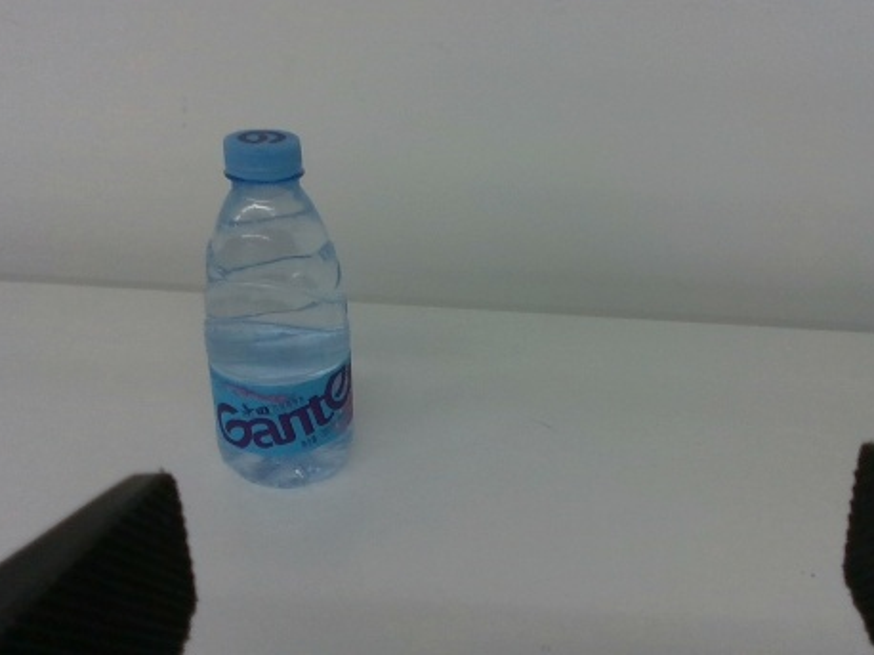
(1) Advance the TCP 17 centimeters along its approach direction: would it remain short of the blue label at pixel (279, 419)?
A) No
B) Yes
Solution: B
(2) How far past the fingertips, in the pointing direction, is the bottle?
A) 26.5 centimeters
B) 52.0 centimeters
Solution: A
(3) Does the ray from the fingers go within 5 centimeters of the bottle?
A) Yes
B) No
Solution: B
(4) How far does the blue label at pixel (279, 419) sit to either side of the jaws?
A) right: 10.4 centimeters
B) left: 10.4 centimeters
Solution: B
